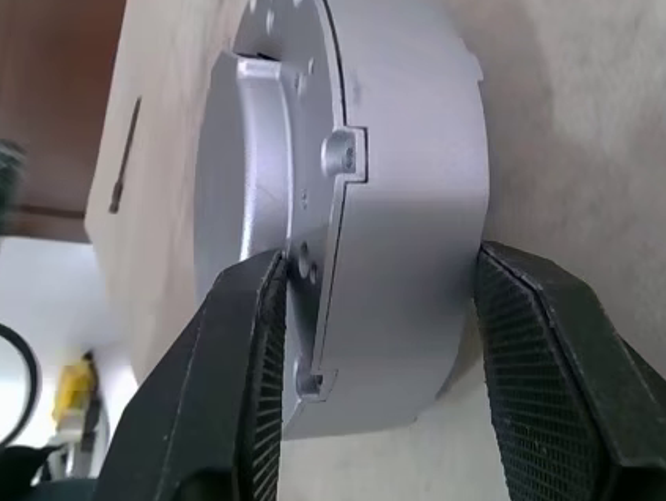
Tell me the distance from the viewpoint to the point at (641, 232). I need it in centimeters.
Around 9 centimetres

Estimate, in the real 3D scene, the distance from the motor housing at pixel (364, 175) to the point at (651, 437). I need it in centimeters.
Around 5 centimetres

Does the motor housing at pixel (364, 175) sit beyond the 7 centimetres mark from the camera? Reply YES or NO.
YES

